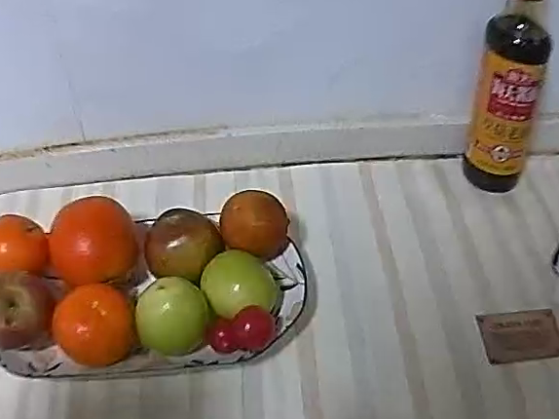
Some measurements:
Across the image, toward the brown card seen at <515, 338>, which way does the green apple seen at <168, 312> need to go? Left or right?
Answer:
Right
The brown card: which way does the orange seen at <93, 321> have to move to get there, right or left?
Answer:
Right
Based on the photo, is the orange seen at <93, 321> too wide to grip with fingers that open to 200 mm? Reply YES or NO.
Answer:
NO
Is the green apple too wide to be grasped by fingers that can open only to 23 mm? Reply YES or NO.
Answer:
YES
